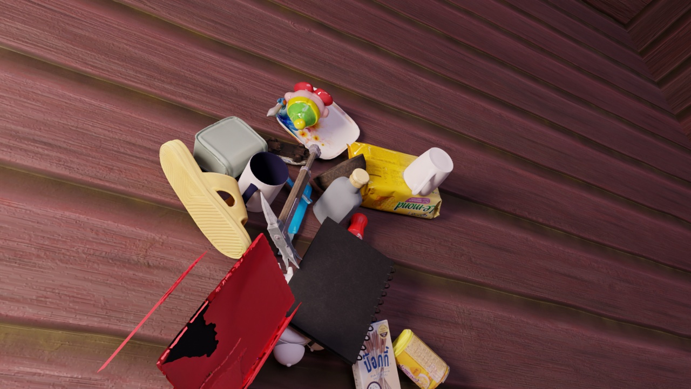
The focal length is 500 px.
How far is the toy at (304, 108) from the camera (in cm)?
111.7
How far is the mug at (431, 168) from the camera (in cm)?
111.0
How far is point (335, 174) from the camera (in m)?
1.041
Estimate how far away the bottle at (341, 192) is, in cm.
99.6
